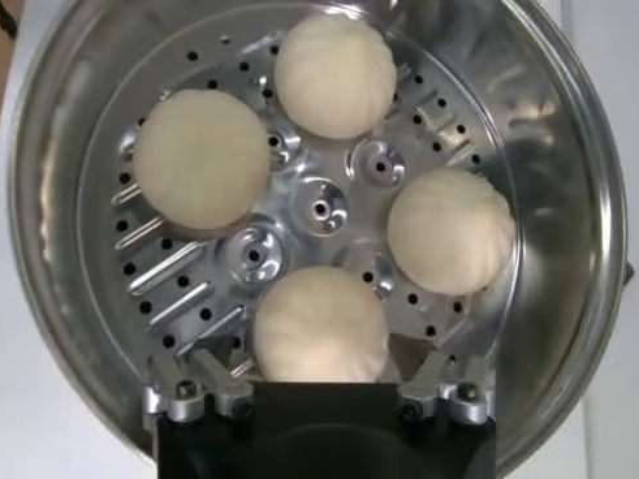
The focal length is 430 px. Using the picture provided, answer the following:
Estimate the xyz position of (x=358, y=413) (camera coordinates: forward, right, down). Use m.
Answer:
(0.149, 0.013, 0.060)

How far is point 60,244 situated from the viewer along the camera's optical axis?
18.1 cm

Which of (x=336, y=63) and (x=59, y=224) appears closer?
(x=59, y=224)

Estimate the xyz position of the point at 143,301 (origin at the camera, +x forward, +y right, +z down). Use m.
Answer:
(0.227, -0.096, 0.034)

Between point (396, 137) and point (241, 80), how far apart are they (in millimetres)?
106

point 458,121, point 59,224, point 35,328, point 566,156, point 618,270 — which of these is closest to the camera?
point 59,224

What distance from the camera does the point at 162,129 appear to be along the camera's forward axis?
0.206 meters

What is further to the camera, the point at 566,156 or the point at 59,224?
the point at 566,156

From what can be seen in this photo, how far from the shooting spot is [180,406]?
0.134m

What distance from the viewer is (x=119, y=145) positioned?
23.5 cm

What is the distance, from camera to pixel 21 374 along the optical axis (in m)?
0.332

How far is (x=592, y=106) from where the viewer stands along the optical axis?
23.5cm

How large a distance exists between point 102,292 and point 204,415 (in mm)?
105

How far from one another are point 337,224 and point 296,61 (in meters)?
0.097

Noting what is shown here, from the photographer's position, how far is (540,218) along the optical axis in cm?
26.0

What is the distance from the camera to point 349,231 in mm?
265

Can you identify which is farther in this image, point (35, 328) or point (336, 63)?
point (35, 328)

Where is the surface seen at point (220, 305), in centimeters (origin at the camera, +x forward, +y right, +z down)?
(23.7, -5.6, 3.7)

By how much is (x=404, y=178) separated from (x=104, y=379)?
0.206m

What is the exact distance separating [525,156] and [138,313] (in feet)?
0.807

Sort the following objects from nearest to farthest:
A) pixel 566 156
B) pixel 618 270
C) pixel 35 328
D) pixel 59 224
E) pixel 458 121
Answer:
pixel 59 224 → pixel 618 270 → pixel 566 156 → pixel 458 121 → pixel 35 328

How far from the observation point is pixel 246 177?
216 mm

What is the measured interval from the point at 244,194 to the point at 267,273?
52 millimetres
